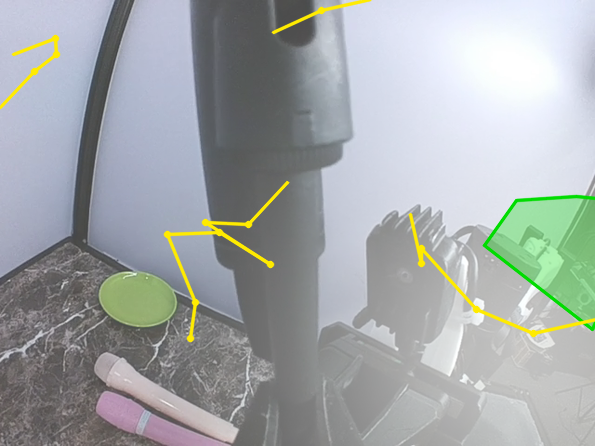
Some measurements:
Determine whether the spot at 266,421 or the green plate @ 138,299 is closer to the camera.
spot at 266,421

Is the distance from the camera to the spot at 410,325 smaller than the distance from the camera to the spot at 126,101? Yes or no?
yes

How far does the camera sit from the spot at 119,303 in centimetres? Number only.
51.7

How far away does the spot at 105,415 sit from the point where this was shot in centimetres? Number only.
31.0

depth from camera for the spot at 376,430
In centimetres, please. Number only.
10.5

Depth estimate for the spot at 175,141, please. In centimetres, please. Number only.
57.1

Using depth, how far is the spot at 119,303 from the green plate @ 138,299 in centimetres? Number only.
3.9

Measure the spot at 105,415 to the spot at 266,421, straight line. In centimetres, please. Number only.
38.9

